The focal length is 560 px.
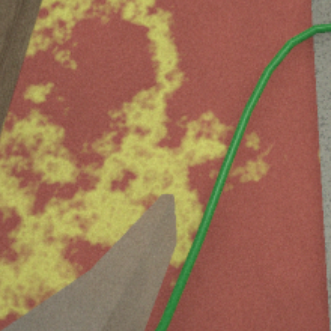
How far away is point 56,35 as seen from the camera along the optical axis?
11.28 inches

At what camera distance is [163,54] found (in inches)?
10.50

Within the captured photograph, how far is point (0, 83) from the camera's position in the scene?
1.272 m

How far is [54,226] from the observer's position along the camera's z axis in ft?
0.842

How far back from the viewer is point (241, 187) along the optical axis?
0.778ft

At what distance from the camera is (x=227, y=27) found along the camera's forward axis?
0.261 m

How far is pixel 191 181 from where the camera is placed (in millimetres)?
244

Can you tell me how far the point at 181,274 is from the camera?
228mm
